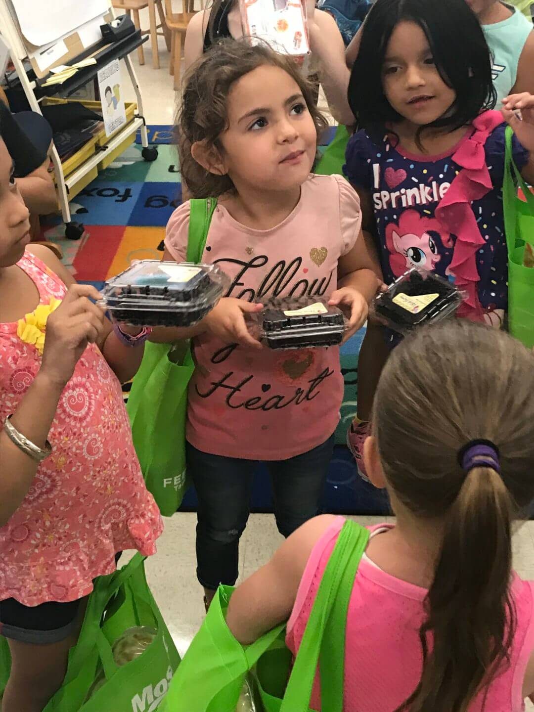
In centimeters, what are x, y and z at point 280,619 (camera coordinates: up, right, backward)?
(-35, 2, -80)

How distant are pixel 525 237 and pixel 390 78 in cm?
46

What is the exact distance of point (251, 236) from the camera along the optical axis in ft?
3.81

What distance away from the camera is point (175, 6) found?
6.85 m

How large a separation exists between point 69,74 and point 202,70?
2.37 m

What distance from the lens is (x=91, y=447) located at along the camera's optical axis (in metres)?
0.98

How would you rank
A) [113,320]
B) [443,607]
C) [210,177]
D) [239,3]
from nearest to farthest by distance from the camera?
[443,607] → [113,320] → [210,177] → [239,3]

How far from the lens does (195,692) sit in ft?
2.48

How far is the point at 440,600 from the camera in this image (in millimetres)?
611

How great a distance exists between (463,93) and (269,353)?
2.34ft

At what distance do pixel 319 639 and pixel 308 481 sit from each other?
0.68 m

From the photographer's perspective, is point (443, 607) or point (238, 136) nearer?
point (443, 607)

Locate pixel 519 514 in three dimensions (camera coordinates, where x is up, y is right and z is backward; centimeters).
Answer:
(-16, 25, -61)

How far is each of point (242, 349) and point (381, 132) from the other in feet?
2.16

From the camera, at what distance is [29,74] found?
3.12m

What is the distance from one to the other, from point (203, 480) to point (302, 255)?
0.54m

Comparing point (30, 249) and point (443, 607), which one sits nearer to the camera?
point (443, 607)

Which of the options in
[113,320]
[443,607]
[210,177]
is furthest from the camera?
[210,177]

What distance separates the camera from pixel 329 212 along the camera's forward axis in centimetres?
121

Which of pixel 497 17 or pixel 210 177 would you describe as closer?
pixel 210 177

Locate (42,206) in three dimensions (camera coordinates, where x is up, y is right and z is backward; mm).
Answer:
(452, -680, -1844)

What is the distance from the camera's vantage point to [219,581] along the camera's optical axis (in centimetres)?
145

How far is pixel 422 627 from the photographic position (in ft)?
2.07
